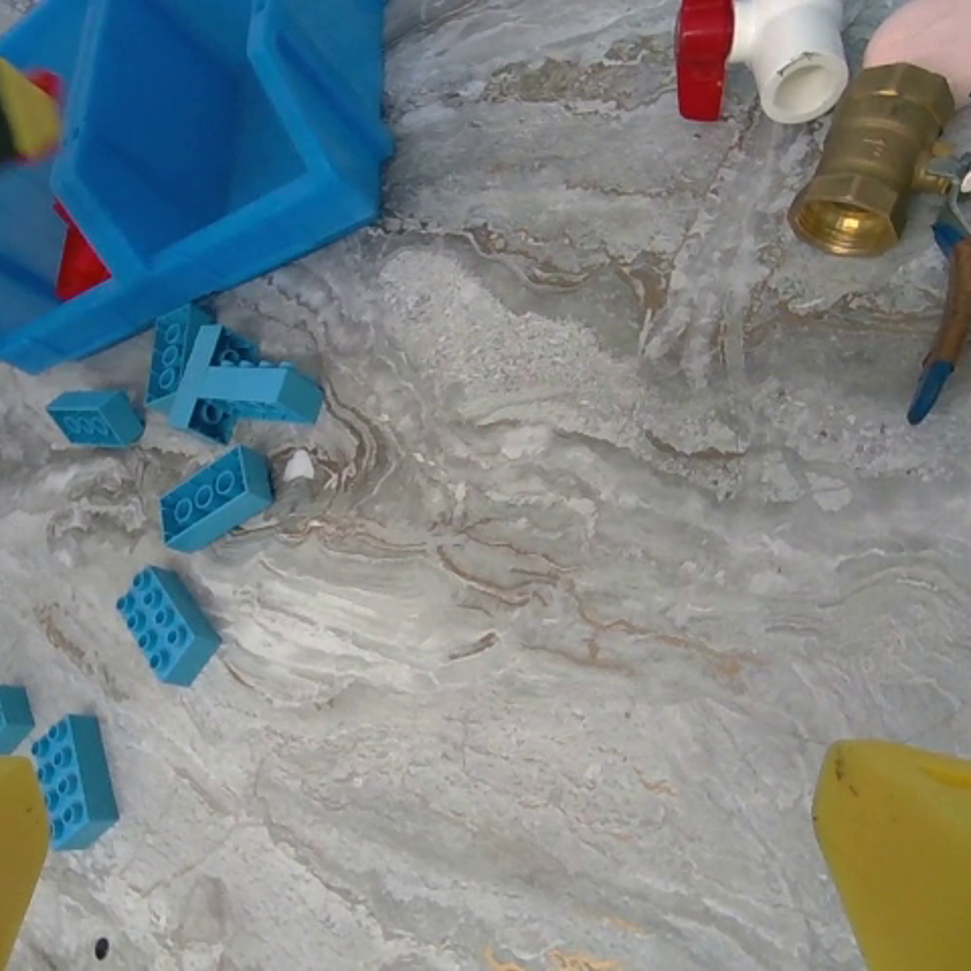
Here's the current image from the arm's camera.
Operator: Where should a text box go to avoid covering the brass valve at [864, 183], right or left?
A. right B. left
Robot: B
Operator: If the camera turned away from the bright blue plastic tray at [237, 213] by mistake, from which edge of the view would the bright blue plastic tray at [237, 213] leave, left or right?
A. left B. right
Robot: A
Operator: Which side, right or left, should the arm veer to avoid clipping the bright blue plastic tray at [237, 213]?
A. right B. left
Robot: A
